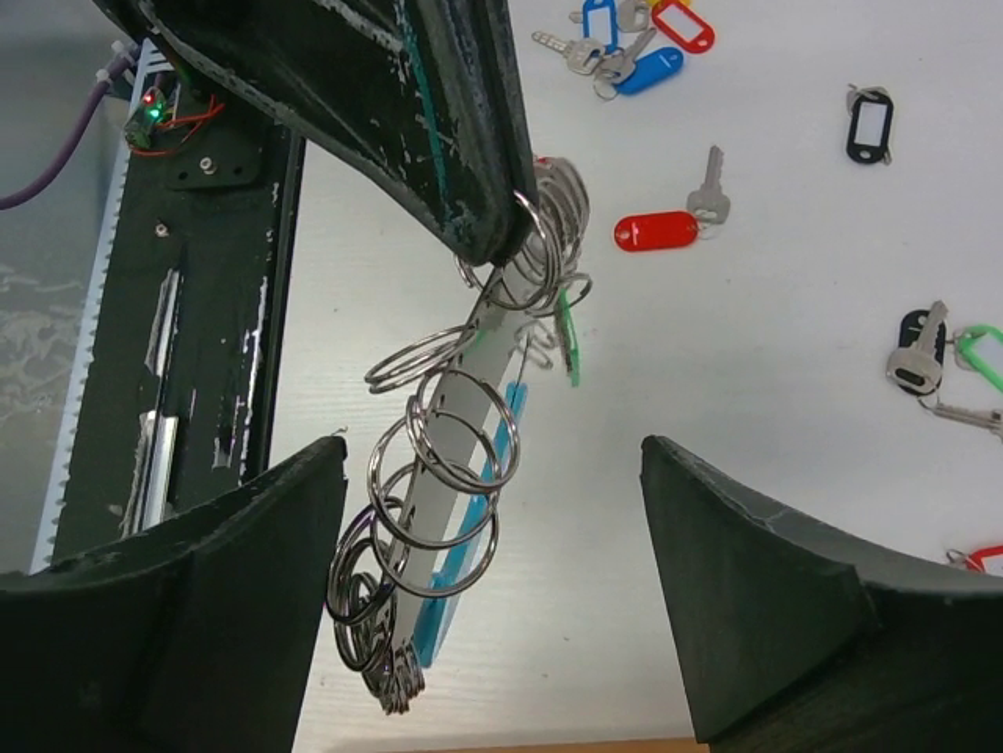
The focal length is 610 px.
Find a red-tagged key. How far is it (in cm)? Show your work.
Position in the image: (663, 231)
Opposite edges: (614, 235), (698, 227)
Size in pixels = √((698 − 614)² + (235 − 227)²) = 84 px
Real size ≈ 4.9 cm
Depth = focal length × real size / size in pixels = 610 × 4.9 / 84 = 35.6 cm
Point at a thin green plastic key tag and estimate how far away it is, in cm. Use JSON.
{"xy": [980, 344], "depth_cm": 31.7}
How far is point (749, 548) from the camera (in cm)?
8.4
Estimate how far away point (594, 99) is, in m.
0.394
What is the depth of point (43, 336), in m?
0.398
